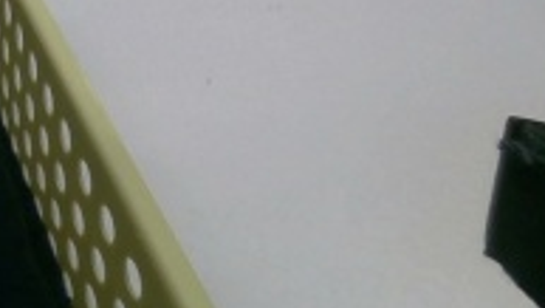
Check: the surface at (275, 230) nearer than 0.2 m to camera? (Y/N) N.
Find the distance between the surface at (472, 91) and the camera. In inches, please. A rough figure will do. 13 in.
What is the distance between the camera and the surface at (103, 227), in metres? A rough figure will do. 0.14 m.
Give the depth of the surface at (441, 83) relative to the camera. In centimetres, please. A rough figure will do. 34 cm.
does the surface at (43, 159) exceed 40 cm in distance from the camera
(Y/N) N.
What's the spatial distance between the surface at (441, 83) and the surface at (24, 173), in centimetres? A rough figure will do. 22 cm.
